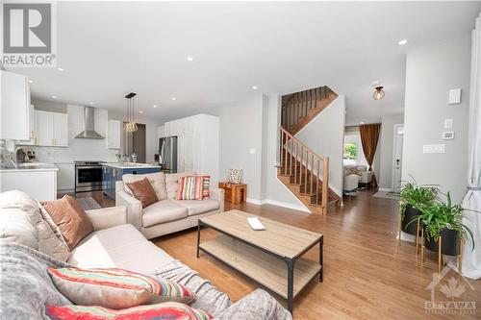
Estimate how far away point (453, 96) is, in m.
2.391
